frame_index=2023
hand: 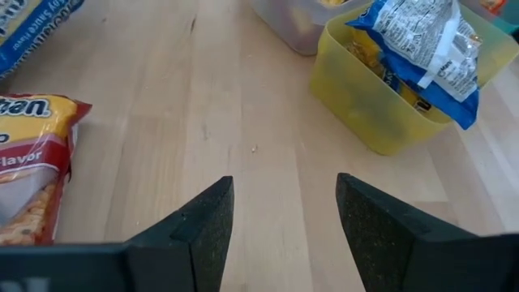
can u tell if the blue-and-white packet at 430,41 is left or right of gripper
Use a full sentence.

With respect to the fingers, the blue-and-white packet at 430,41 is located on the right.

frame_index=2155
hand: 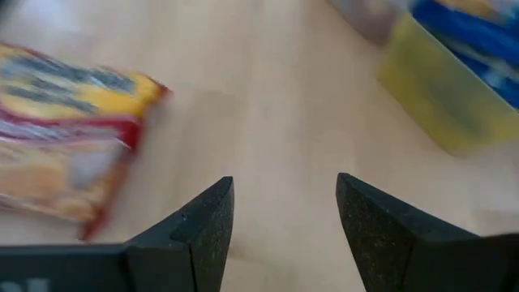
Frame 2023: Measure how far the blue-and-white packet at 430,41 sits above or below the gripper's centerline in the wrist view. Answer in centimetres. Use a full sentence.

From the hand camera's perspective, the blue-and-white packet at 430,41 is offset from the gripper centerline by 6.1 cm up.

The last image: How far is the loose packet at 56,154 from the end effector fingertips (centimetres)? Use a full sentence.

The loose packet at 56,154 sits 13.3 cm from the gripper's fingertips.

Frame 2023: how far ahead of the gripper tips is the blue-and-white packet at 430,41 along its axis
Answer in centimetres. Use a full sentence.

The forward distance from the fingertips along the approach axis to the blue-and-white packet at 430,41 is 11.1 cm.

